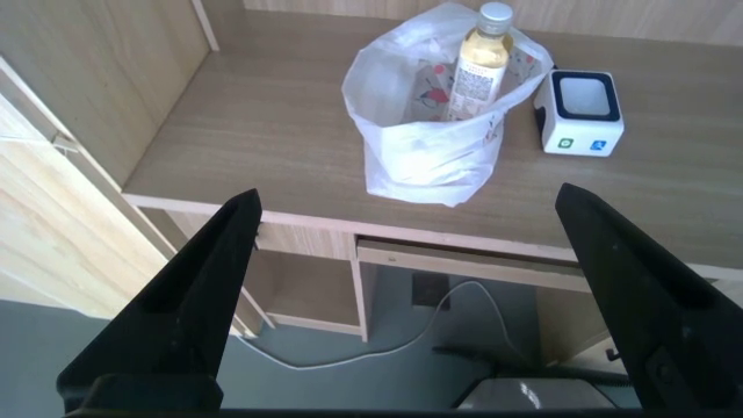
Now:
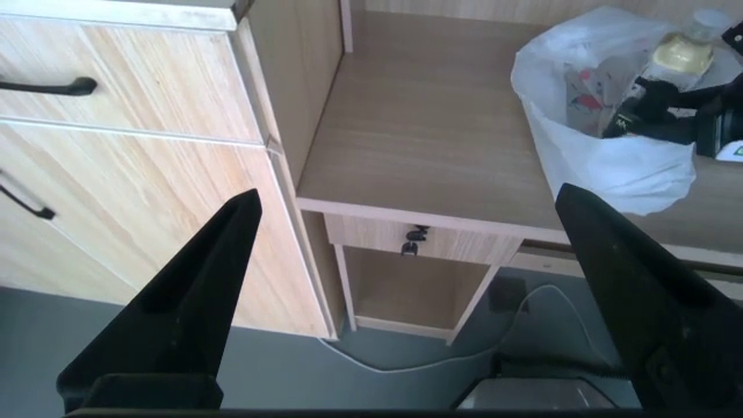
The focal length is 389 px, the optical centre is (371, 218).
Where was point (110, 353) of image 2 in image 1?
on the gripper
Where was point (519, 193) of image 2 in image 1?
[340, 186]
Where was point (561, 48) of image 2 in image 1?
[412, 43]
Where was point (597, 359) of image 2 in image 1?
[512, 354]
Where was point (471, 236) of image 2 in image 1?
[305, 230]
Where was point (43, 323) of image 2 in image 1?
out of view
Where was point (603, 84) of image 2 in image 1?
[453, 78]
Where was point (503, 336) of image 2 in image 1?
[420, 332]
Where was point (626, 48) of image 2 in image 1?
hidden
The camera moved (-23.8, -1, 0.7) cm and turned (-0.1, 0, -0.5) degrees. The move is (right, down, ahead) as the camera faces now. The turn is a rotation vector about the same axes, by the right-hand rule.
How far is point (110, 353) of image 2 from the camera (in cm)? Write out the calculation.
Same point in image 1: it moves with the camera, so can't triangulate
Depth ≈ 7.2 cm
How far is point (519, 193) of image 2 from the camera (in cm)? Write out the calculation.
Same point in image 1: (340, 186)
Lens distortion: small
Without the rotation = (340, 186) rotated by (0.1, 0, 0.5) degrees = (340, 185)
Shift in x = 340 − 519 = -179 px
Pixels from centre = 340 − 371 = -31 px
Depth = (focal length × move right − pixels from centre × move ahead) ÷ shift = (389 × (-23.8) − (-31) × 0.7) ÷ (-179) = (-9258.2 − (-21.7)) ÷ (-179) = -9236.5 ÷ (-179) = 51.6 cm
